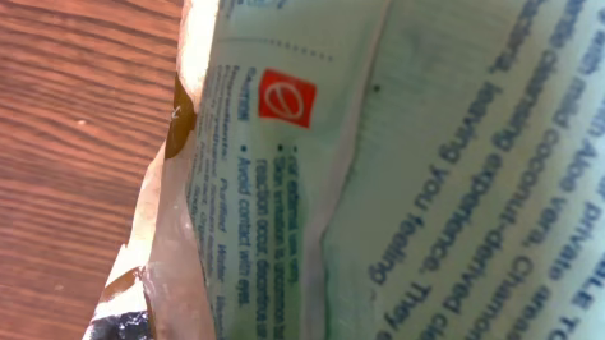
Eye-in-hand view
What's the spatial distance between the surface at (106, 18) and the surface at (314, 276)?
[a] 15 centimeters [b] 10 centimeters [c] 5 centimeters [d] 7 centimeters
a
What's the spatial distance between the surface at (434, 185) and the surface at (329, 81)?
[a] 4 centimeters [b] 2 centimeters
b
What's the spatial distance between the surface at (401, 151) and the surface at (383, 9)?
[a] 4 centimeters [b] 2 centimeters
b
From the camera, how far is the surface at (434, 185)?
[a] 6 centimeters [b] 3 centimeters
a
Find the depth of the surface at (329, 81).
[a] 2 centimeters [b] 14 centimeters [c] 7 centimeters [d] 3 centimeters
c
